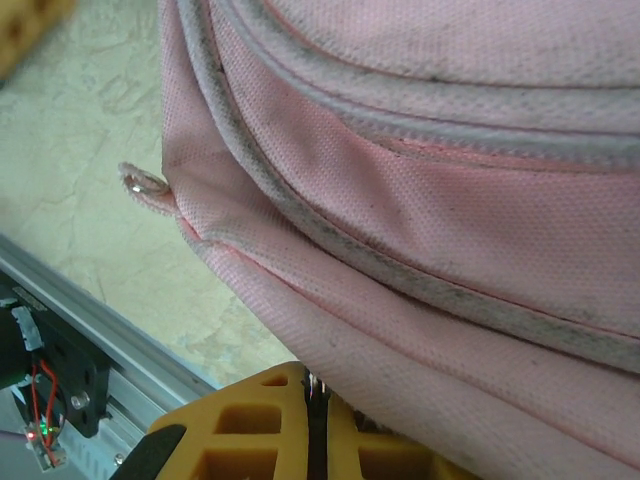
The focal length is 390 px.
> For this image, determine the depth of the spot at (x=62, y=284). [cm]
It's 28.9 centimeters away.
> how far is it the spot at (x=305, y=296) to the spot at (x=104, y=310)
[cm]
approx 23.4 centimeters
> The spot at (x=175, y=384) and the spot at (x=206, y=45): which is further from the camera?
Looks like the spot at (x=175, y=384).
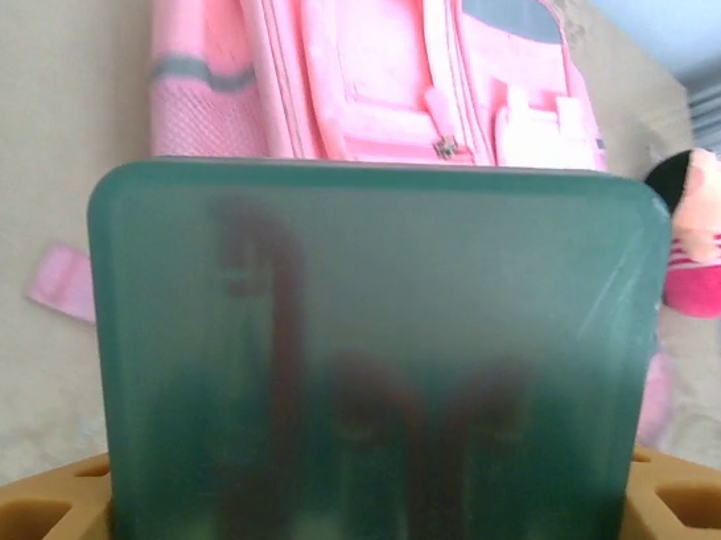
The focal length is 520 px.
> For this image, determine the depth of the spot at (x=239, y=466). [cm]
It's 6.0 centimeters away.
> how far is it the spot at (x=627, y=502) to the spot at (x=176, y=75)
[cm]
approx 21.5 centimeters
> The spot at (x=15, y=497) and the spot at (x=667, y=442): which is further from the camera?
Looks like the spot at (x=667, y=442).
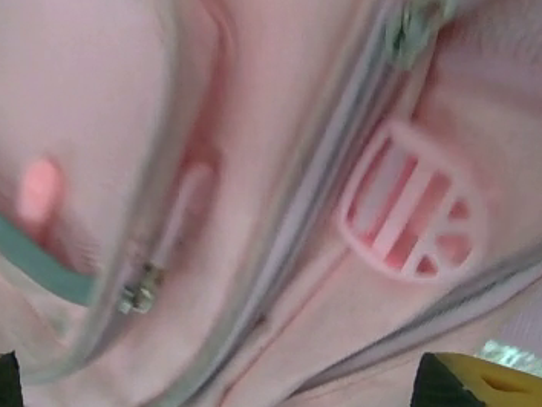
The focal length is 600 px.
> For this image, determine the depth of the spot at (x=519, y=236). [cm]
It's 14.7 centimeters away.
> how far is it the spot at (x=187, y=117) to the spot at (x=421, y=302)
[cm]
approx 7.5 centimeters
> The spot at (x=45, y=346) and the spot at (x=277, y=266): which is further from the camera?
Looks like the spot at (x=45, y=346).
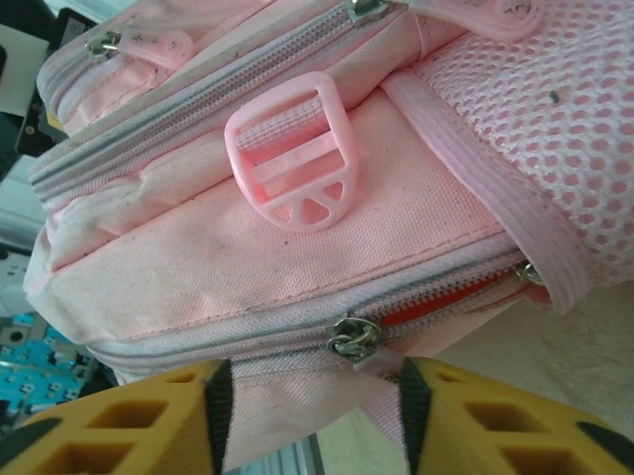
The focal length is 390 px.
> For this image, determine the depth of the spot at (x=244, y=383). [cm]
It's 11.8 centimeters away.
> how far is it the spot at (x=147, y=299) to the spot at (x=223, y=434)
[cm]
approx 5.9 centimeters
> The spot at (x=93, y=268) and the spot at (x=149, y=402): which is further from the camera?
Looks like the spot at (x=93, y=268).
